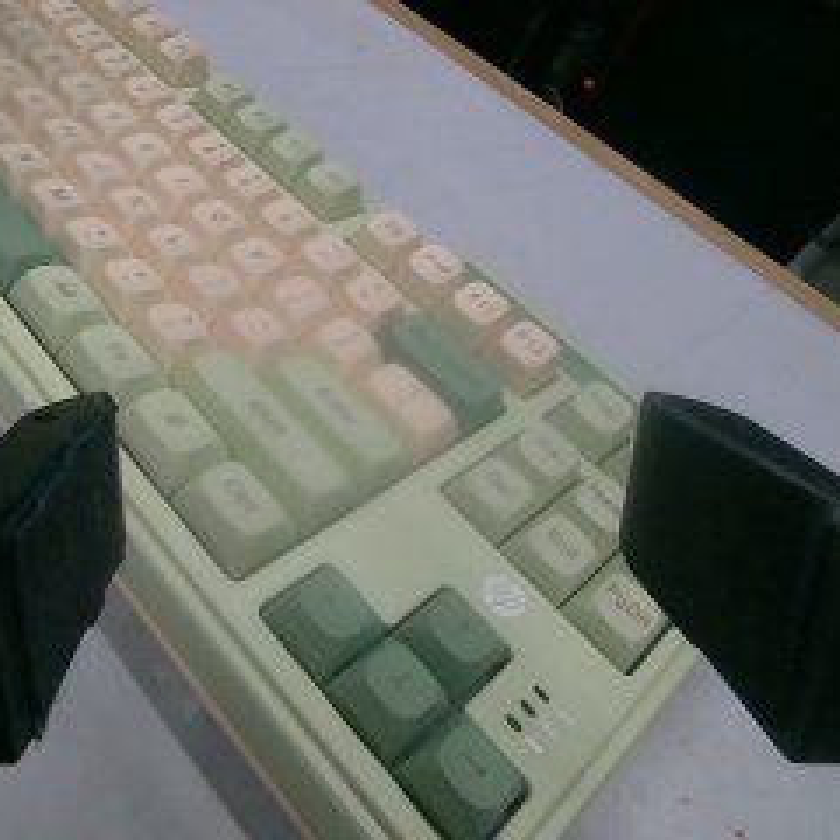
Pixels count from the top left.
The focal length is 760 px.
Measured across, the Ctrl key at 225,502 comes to 0.9 inches.
